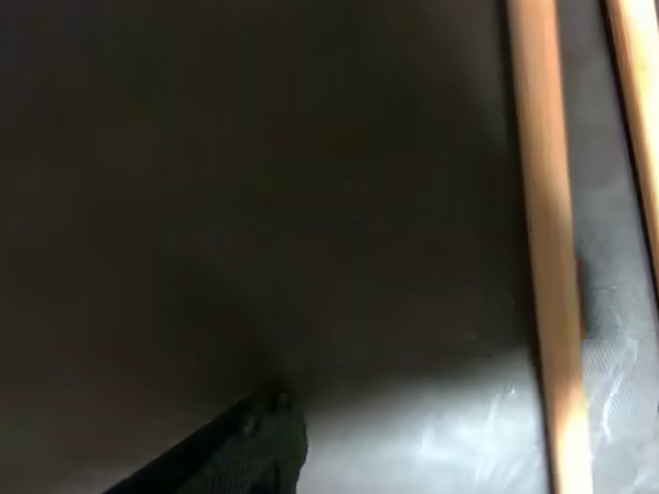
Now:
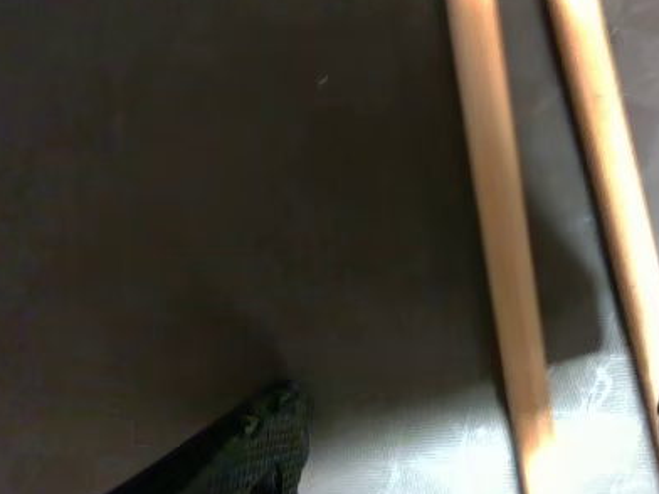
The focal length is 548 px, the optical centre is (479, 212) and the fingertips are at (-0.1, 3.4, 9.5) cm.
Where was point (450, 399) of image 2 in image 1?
[486, 364]
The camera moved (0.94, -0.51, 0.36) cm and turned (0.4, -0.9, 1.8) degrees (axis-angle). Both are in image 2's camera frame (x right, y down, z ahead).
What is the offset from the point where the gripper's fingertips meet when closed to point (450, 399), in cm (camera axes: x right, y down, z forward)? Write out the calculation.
In image 1: (486, 364)
Lens distortion: small
Corrected for the turn = (486, 364) rotated by (-0.4, 0.9, -1.8) degrees = (499, 368)
Disparity in x = 499 - 450 = 49 px
Pixels from centre = 499 - 479 = 20 px
Depth = (focal length * move right - pixels from centre * move ahead) / disparity = (548 * 0.94 - 20 * 0.36) / 49 = (515.12 - 7.2) / 49 = 507.92 / 49 = 10.4 cm
Right of the camera = (x - centre x) * depth / focal length = (450 - 479) * 10.4 / 548 = -0.6 cm
Down from the camera = (y - centre y) * depth / focal length = (399 - 212) * 10.4 / 548 = 3.5 cm
Offset = (right, down, depth) - fingertips = (-0.6, 3.5, 10.4) - (-0.1, 3.4, 9.5) = (-0.5, 0.1, 0.9) cm
Would closing now pinch that exact spot? maybe
